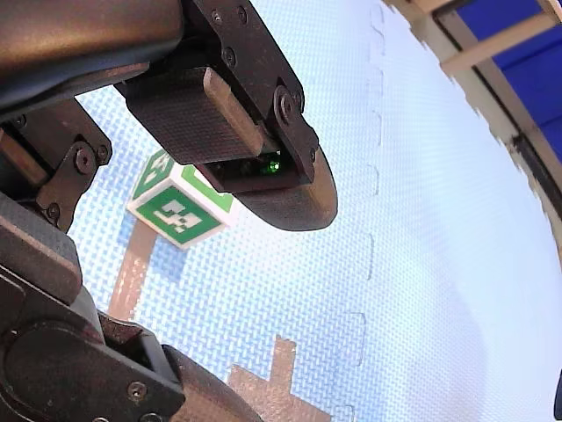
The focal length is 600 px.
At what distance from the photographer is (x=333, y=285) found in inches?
12.76

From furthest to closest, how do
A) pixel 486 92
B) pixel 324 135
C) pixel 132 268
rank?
pixel 486 92
pixel 324 135
pixel 132 268

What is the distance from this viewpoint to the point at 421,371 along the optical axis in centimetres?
36.2

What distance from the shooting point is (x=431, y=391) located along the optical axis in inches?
14.31

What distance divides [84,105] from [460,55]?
5.591ft

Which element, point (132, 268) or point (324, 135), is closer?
point (132, 268)

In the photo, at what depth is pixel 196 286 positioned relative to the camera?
0.842 ft

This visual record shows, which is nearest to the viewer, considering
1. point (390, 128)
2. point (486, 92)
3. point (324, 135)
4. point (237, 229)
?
point (237, 229)

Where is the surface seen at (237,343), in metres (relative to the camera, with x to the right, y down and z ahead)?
(-0.006, 0.047, 0.262)

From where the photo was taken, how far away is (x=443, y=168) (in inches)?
19.11

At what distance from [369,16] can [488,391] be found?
342 millimetres

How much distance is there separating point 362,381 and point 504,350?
226 mm

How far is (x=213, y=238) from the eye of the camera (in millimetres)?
274

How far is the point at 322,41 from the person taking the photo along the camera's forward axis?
0.411 metres

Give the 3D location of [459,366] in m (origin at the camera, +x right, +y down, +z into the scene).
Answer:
(0.154, 0.095, 0.402)

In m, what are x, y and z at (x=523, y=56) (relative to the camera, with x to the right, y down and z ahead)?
(1.290, -0.845, 2.363)

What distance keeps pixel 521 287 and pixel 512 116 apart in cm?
245.3

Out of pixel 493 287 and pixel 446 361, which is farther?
pixel 493 287

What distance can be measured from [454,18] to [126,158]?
241.7 centimetres

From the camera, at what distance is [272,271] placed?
29.3cm

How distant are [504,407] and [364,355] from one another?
215 mm

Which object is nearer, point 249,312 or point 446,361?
point 249,312

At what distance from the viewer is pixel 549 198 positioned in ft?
8.600
